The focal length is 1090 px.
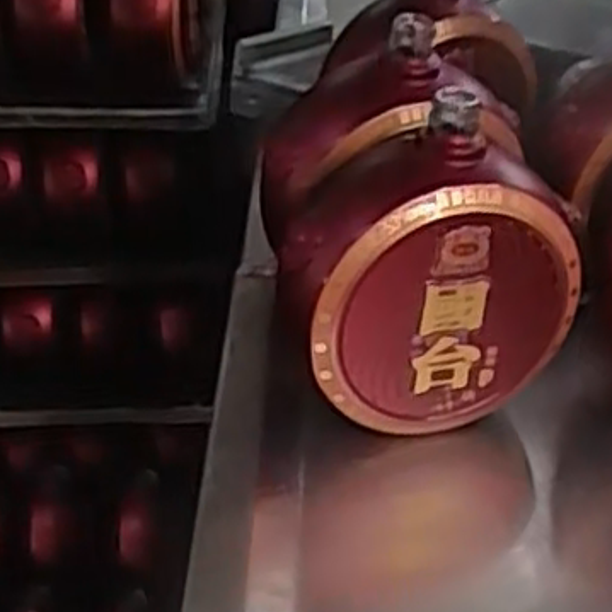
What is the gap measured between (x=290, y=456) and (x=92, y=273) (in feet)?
2.170

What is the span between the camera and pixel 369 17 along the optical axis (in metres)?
0.654

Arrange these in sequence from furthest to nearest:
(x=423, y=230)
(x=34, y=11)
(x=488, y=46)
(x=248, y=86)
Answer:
(x=34, y=11) > (x=248, y=86) > (x=488, y=46) > (x=423, y=230)

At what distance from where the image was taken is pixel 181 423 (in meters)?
1.220

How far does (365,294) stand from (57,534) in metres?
0.769

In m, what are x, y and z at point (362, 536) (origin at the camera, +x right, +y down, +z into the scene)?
(0.028, 0.116, 0.538)

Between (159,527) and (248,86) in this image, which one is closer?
(248,86)

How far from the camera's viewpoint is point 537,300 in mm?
492

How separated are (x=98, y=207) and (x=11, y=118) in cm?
12.1

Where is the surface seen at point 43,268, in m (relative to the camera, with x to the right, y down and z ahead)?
(-0.261, -0.036, 1.124)

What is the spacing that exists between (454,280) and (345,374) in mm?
64

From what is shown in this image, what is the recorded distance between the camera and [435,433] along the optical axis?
0.524 m

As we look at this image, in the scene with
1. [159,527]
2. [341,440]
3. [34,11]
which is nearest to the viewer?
[341,440]

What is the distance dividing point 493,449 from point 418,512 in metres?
0.049

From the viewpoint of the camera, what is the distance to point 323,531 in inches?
21.05

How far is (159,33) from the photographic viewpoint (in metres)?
0.980

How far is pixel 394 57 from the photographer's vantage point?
21.19 inches

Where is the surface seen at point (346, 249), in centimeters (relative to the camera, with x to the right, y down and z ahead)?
(1.7, -2.3, 45.5)

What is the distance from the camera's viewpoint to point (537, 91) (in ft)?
2.450

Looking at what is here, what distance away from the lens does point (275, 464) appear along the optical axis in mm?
511

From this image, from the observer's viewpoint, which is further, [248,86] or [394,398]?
[248,86]

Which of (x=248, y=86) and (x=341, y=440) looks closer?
(x=341, y=440)

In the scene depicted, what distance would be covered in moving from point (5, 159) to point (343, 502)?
63.7cm
